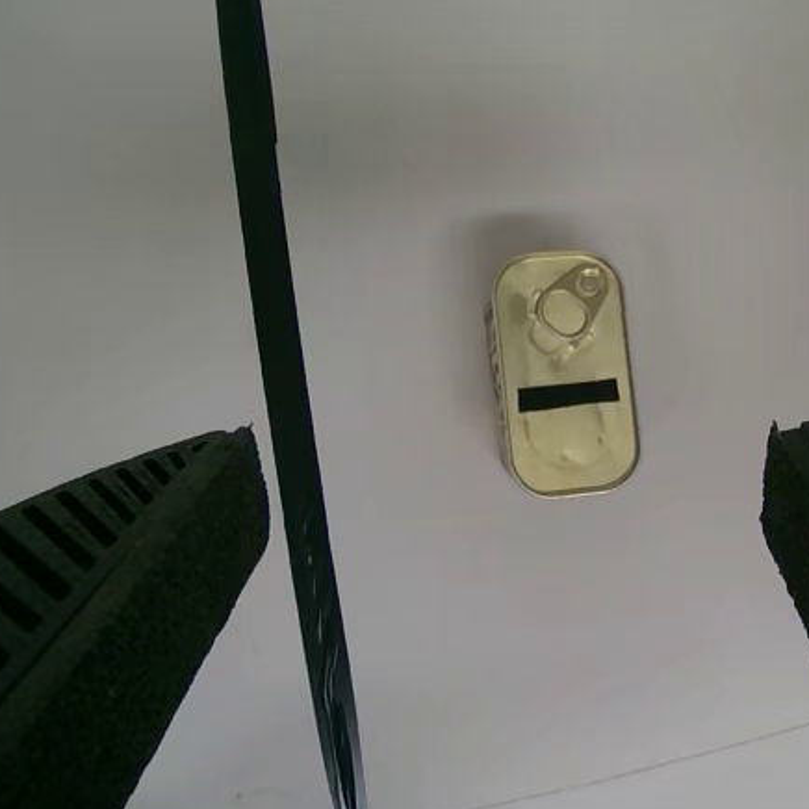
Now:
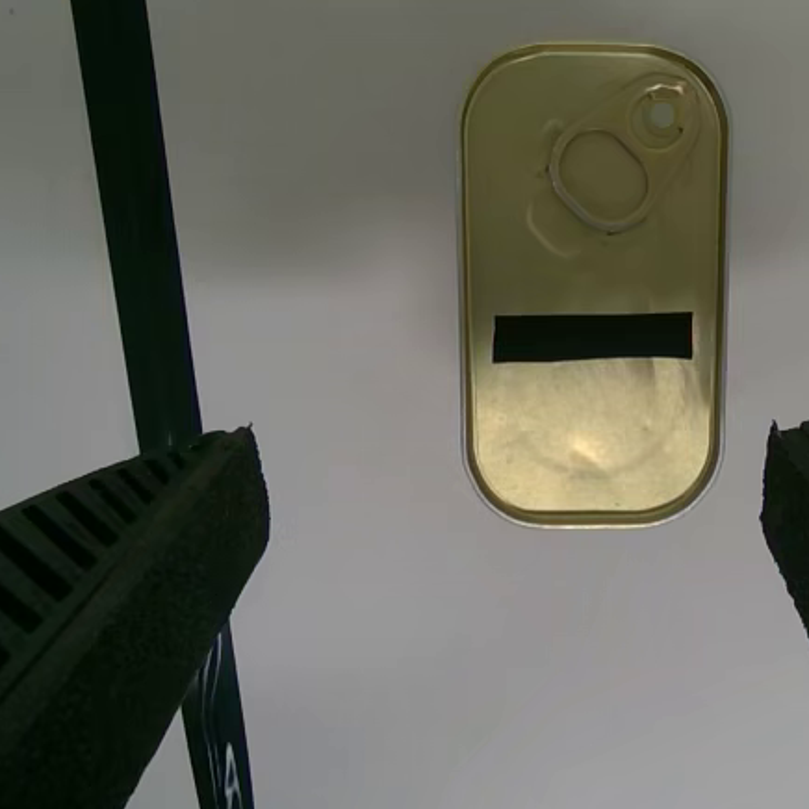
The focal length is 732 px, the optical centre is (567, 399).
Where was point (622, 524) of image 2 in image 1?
[595, 493]
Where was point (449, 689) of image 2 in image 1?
[488, 645]
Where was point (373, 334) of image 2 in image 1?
[428, 417]
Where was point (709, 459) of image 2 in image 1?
[635, 453]
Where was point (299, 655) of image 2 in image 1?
[388, 634]
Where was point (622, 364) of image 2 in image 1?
[584, 408]
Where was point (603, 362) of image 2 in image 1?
[575, 407]
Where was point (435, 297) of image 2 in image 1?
[463, 392]
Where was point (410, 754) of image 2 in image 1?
[466, 696]
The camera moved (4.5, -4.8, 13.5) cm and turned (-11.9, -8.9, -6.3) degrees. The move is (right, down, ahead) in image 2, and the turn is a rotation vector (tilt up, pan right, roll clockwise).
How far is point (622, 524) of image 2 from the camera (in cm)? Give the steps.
Same point in image 1: (595, 493)
Lens distortion: small
Without the rotation = (595, 493) rotated by (11.9, 8.9, 6.3) degrees = (708, 350)
Shift in y = 350 - 524 = -174 px
Pixels from centre = 350 - 399 = -49 px
Depth = (focal length * move down - pixels from centre * move ahead) / shift = (732 * (-4.8) - (-49) * 13.5) / (-174) = (-3513.6 - (-661.5)) / (-174) = -2852.1 / (-174) = 16.4 cm
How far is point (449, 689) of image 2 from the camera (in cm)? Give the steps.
Same point in image 1: (488, 645)
Lens distortion: small
Without the rotation = (488, 645) rotated by (11.9, 8.9, 6.3) degrees = (586, 480)
Shift in y = 480 - 689 = -209 px
Pixels from centre = 480 - 399 = 81 px
Depth = (focal length * move down - pixels from centre * move ahead) / shift = (732 * (-4.8) - 81 * 13.5) / (-209) = (-3513.6 - 1093.5) / (-209) = -4607.1 / (-209) = 22.0 cm
